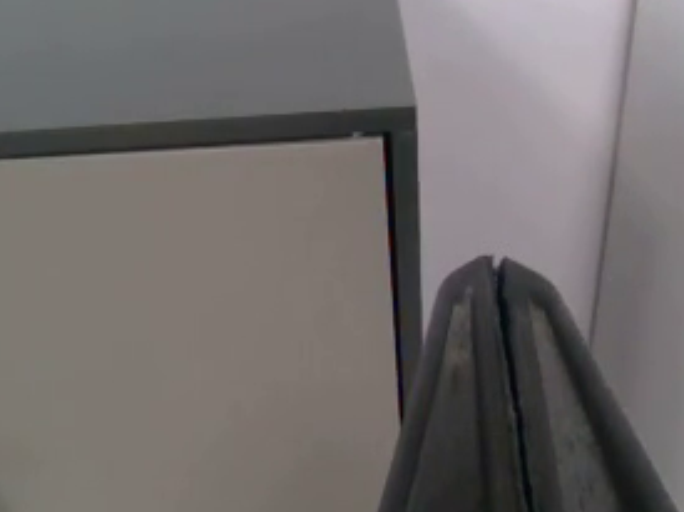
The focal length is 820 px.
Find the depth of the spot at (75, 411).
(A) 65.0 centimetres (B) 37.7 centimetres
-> B
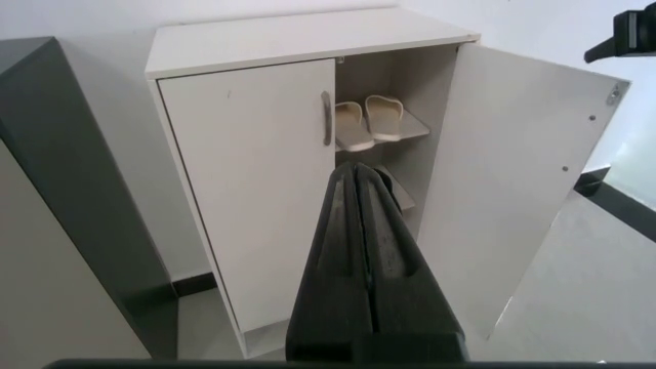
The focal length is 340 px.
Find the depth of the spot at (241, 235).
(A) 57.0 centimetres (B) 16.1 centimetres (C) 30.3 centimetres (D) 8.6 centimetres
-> A
